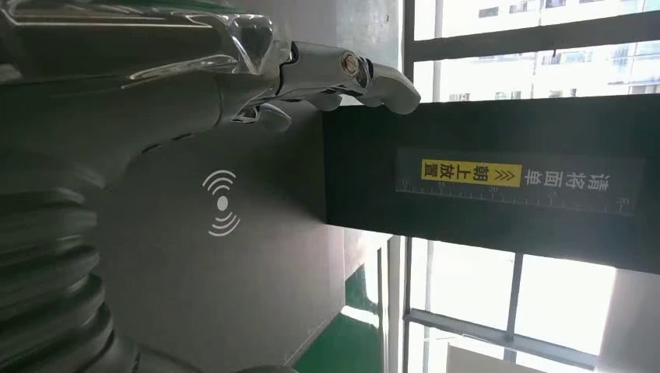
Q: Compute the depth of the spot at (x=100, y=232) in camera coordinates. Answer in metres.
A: 0.20 m
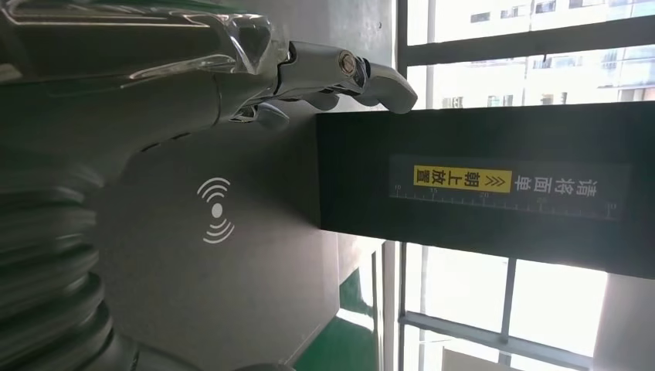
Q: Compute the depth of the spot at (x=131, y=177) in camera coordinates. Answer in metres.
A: 0.22 m
